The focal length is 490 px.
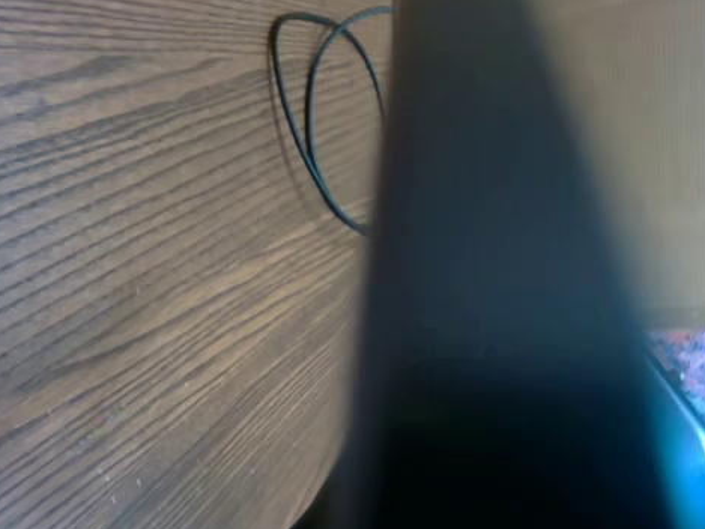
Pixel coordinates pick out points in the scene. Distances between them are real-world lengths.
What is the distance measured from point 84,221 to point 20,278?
0.118 feet

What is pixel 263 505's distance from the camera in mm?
306

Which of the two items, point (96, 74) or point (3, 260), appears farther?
point (96, 74)

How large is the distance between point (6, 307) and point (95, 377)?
0.046m

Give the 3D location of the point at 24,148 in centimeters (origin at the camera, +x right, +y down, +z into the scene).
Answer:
(-12.8, -4.6, 20.4)

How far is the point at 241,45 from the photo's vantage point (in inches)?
12.74

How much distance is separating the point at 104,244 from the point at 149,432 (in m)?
0.091

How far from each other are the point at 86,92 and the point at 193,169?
2.52 inches

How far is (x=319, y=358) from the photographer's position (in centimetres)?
37.5

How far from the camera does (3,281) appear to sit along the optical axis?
0.194 metres

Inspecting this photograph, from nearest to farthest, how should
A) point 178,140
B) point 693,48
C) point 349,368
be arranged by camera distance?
point 178,140 < point 349,368 < point 693,48

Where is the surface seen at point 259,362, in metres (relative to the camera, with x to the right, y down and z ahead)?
(-0.058, 0.062, 0.314)

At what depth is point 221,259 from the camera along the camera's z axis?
11.57 inches

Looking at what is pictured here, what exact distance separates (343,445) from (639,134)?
2.465 feet

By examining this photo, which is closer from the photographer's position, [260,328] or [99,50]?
[99,50]

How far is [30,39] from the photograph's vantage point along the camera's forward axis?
21.0cm

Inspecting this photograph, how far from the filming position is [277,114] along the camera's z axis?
352 mm

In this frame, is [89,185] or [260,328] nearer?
[89,185]

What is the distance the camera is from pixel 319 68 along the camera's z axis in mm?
410

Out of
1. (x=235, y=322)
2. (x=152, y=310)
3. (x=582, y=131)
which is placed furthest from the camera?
(x=582, y=131)

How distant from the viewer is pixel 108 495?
0.725 feet

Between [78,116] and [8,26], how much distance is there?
0.125 feet

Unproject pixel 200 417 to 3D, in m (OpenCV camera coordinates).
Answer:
(-0.080, 0.082, 0.269)
